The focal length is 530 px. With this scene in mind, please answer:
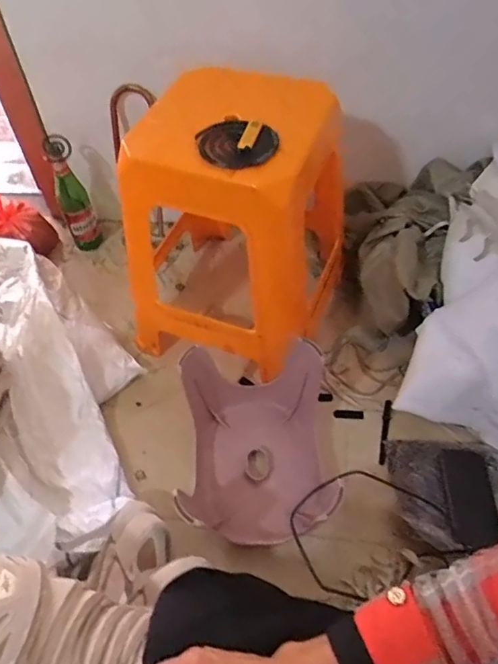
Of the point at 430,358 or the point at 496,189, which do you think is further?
the point at 496,189

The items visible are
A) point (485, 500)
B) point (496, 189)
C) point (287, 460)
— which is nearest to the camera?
point (485, 500)

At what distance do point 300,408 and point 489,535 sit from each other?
0.38 m

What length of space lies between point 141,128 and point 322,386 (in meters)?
0.62

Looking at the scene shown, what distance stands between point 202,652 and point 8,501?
2.005ft

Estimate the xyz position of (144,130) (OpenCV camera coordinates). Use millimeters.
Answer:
(-164, -317, 824)

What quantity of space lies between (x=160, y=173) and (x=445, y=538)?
722 mm

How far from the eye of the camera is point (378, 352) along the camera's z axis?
46.52 inches

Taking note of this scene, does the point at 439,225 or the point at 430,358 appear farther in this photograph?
the point at 439,225

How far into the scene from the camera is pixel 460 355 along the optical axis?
98.4 cm

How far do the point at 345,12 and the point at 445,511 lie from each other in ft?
3.32

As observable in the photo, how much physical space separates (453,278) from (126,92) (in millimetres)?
804

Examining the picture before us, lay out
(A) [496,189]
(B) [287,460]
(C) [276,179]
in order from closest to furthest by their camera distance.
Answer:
(C) [276,179]
(B) [287,460]
(A) [496,189]

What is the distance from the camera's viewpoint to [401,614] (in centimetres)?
39.5

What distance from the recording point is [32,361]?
3.420ft

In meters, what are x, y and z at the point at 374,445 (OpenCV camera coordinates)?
(0.239, 0.218, 1.039)

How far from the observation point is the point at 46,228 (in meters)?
1.36

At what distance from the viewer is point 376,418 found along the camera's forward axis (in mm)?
1072

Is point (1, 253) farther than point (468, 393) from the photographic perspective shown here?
Yes

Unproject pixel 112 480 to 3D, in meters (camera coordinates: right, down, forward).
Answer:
(-0.244, 0.265, 0.947)

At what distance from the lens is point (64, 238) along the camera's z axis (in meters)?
1.43

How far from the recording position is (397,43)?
3.665ft

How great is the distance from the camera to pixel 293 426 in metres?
1.06
